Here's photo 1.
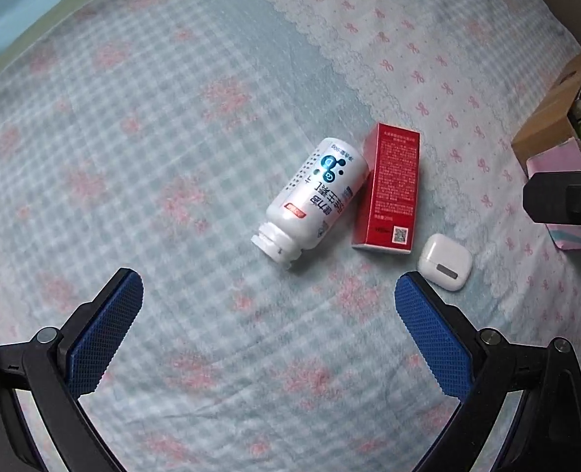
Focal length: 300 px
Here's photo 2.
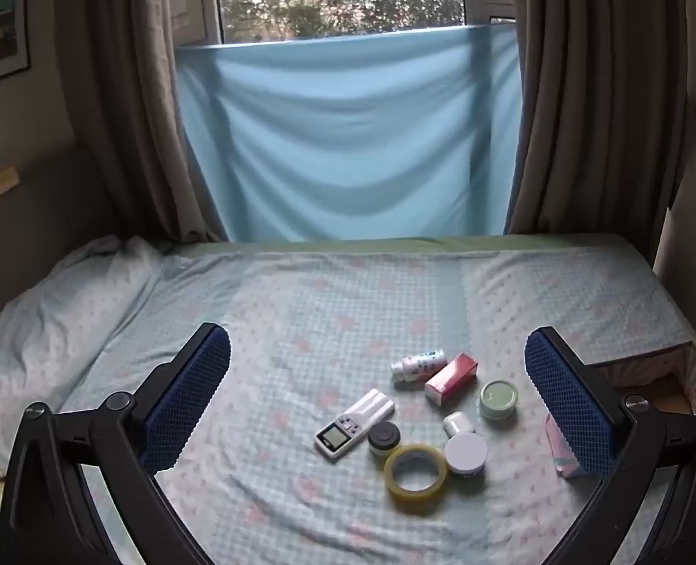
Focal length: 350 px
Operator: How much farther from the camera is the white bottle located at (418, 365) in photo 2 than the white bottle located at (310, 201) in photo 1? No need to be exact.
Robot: 43 cm
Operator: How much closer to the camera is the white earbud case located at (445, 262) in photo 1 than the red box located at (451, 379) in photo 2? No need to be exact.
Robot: 36 cm
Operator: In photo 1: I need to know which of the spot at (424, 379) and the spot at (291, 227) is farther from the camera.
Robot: the spot at (424, 379)
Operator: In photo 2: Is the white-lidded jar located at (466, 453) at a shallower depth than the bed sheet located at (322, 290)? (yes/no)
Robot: yes
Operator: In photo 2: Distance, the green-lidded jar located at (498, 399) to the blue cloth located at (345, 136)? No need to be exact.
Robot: 94 cm
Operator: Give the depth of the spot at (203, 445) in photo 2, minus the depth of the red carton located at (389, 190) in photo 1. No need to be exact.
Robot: 36 cm
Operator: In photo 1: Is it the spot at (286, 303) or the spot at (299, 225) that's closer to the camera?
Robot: the spot at (299, 225)
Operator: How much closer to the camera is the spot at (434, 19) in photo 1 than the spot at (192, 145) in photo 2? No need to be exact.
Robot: 91 cm
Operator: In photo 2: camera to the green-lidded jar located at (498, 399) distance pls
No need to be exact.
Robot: 56 cm
